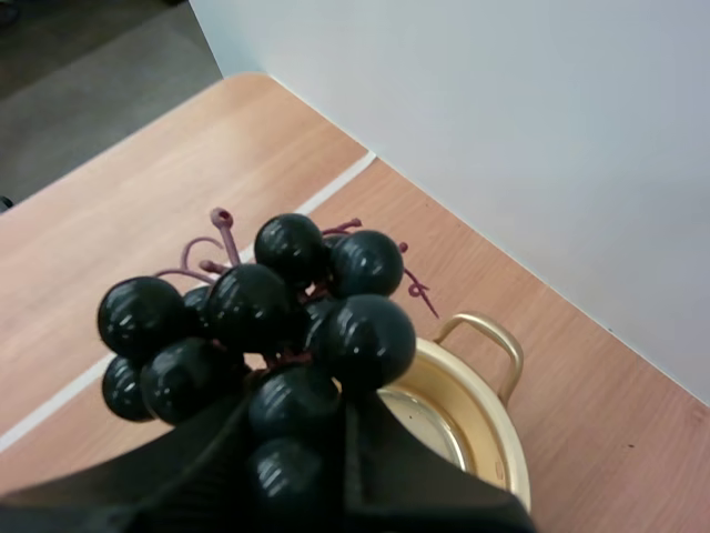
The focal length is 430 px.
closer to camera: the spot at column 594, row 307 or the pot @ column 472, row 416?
It looks like the pot @ column 472, row 416 is nearer.
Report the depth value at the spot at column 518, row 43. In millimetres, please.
Maybe 228 mm.
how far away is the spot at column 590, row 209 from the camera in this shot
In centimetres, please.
I'd estimate 26.4 cm.
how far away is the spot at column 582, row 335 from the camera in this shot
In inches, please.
12.9 in.
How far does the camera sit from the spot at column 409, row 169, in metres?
0.401 m.
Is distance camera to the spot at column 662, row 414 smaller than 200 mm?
No
